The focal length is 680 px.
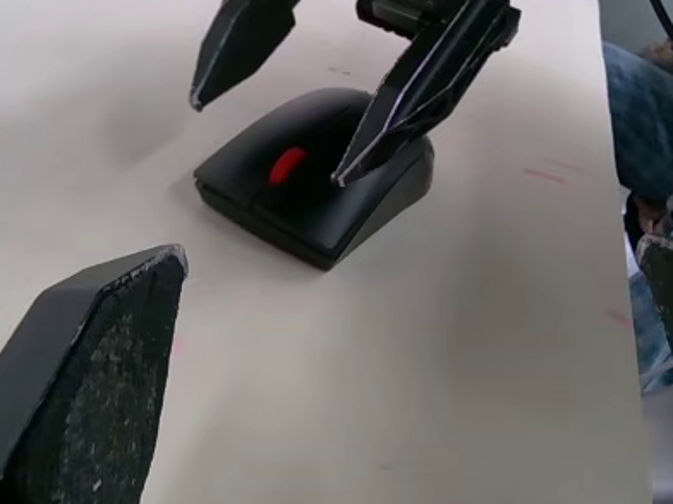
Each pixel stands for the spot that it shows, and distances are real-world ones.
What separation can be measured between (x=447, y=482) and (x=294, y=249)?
87 millimetres

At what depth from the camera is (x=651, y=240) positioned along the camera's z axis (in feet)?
0.338

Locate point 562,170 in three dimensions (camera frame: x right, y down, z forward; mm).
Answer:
(111, -39, 327)

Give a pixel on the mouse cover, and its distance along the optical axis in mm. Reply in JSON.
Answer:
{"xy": [325, 127], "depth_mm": 250}

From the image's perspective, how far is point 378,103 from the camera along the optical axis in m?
0.199

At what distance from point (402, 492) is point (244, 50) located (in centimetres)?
15.2

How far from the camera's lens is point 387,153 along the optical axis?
0.671 feet

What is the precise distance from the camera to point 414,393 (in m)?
0.184

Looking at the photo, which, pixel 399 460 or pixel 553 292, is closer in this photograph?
pixel 399 460

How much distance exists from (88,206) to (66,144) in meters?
0.039

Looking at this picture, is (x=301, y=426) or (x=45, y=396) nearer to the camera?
(x=45, y=396)

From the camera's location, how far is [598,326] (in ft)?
0.755

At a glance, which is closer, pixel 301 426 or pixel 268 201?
pixel 301 426

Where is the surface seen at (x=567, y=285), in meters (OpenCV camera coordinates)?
(0.085, 0.013, 0.246)

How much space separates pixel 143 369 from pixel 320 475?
8.2 centimetres

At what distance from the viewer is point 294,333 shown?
19.2cm

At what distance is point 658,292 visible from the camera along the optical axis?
3.96 inches

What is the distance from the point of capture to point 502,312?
222 millimetres
